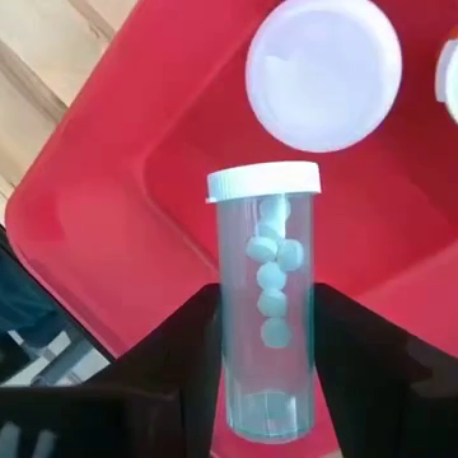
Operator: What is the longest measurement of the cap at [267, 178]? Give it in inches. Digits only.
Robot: 1
